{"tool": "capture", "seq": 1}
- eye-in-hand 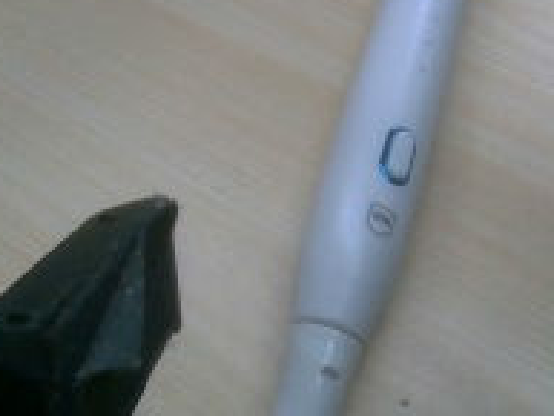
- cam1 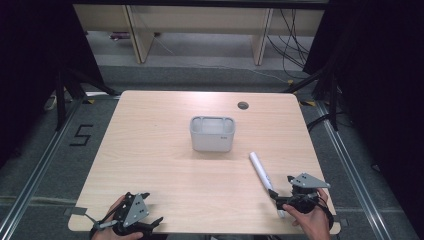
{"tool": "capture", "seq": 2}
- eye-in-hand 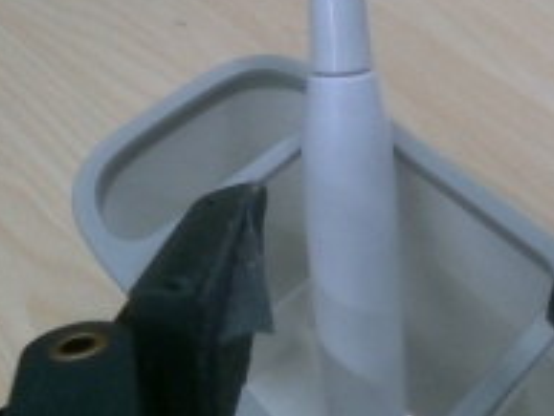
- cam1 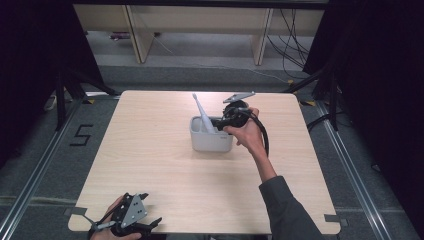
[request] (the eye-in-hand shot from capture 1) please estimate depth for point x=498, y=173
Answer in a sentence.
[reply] In camera coordinates, point x=498, y=173 has a depth of 16.6cm.
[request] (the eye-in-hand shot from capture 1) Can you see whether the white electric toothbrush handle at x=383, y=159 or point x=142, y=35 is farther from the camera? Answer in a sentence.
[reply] Between the white electric toothbrush handle at x=383, y=159 and point x=142, y=35, the greater distance from the camera belongs to point x=142, y=35.
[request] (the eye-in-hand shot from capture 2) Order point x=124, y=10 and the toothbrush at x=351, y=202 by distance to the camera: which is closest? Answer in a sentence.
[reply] When point x=124, y=10 and the toothbrush at x=351, y=202 are compared by distance to the camera, the closer is the toothbrush at x=351, y=202.
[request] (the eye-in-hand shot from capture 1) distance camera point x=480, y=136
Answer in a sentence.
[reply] The camera is separated from point x=480, y=136 by 17.4cm.
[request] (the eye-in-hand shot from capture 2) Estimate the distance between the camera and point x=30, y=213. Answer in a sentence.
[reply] The distance from the camera to point x=30, y=213 comes out to 30.1cm.
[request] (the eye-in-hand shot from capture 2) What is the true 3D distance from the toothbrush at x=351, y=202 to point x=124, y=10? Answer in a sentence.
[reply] A string stretched from the toothbrush at x=351, y=202 to point x=124, y=10 would measure 26.8cm.
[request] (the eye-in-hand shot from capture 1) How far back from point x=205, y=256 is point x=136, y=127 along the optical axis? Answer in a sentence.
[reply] With point x=205, y=256 set to zero depth, point x=136, y=127 sits at 2.6cm.
